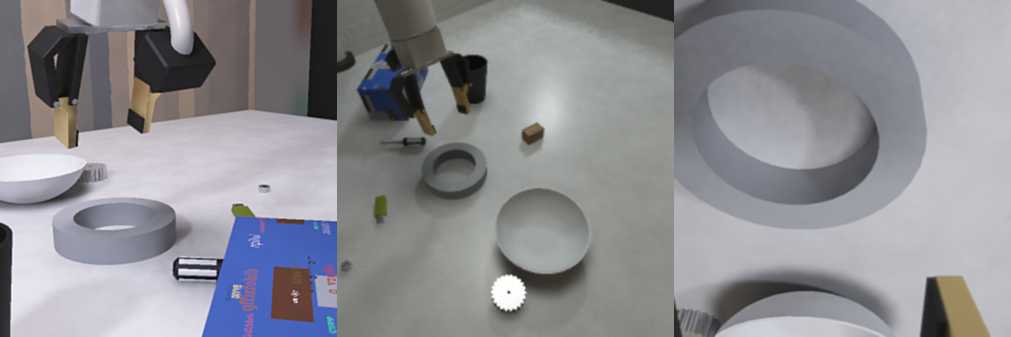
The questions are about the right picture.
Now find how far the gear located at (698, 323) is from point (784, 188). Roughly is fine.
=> My estimate is 7 inches.
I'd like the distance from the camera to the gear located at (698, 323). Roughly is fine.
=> The depth is 13 inches.
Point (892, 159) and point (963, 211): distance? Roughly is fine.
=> About 3 inches, straight-line.
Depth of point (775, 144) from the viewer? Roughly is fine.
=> 8 inches or so.
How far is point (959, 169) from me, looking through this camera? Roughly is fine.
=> 9 inches or so.
